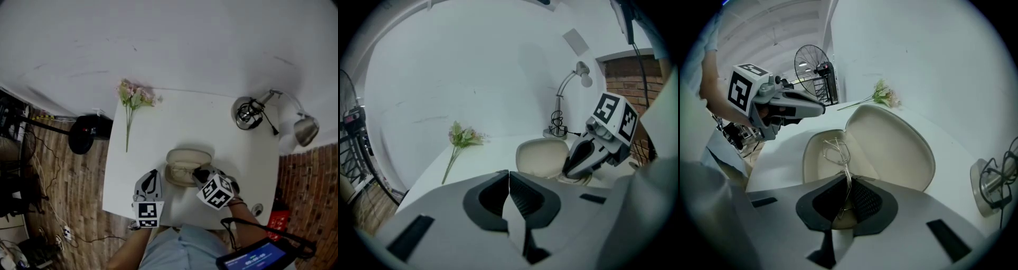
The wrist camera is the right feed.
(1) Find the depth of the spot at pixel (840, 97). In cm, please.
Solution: 159.7
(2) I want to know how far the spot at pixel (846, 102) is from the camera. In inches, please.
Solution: 48.9
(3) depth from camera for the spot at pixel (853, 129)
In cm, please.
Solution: 16.5
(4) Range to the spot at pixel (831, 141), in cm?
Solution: 16.4
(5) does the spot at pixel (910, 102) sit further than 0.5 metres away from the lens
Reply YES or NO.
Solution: NO.
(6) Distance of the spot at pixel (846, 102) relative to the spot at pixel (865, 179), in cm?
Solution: 131.1
